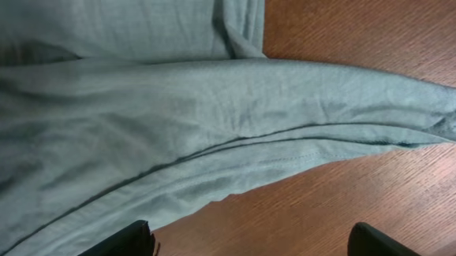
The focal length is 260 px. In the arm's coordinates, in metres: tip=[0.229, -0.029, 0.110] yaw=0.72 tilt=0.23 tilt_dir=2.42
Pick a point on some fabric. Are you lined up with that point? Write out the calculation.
Fabric: pixel (151, 126)
Where the gripper would land: (255, 153)
Offset right in the image ~ -0.085 m
Offset up in the image ~ 0.023 m
Image right, in the arm's axes = (cos(yaw), sin(yaw)) = (cos(0.72), sin(0.72)) = (0.752, 0.659)
Image up, in the arm's axes = (-sin(yaw), cos(yaw)) = (-0.659, 0.752)
Move = offset right * image right + offset up * image up = -0.085 * (0.752, 0.659) + 0.023 * (-0.659, 0.752) = (-0.079, -0.039) m
New position = tip + move = (0.229, -0.029) + (-0.079, -0.039) = (0.150, -0.068) m
Distance to move = sqrt((-0.079)**2 + (-0.039)**2) = 0.088 m
Lined up (within 0.02 m)? 0.088 >= 0.02, so no
